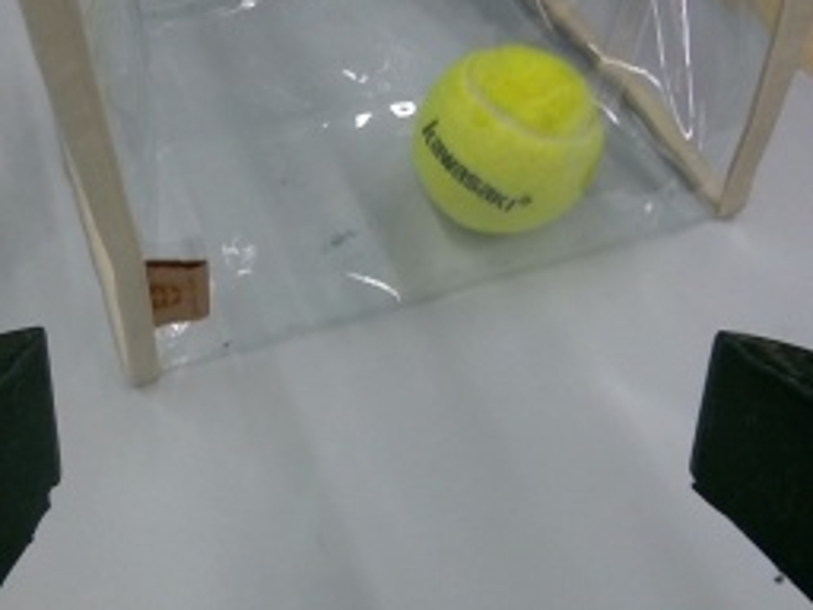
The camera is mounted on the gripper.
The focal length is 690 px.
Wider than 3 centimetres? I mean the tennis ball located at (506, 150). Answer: Yes
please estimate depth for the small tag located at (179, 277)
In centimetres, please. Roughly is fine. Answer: 20 centimetres
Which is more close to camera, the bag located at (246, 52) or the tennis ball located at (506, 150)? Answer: The tennis ball
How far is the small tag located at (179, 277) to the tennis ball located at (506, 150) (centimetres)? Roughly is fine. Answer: 11 centimetres
